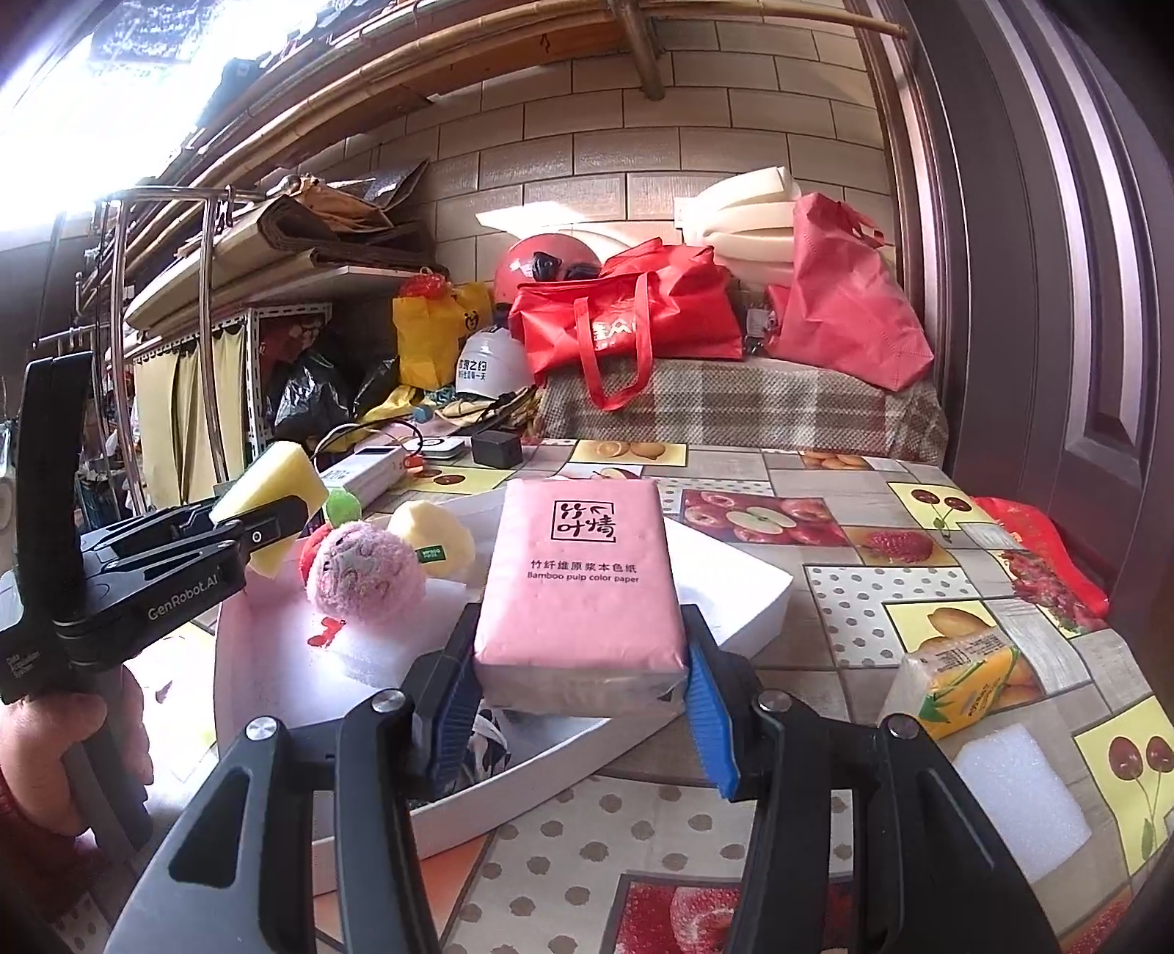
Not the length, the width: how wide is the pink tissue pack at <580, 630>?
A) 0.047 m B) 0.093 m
A
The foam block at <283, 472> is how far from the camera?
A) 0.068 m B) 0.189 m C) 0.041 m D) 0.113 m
B
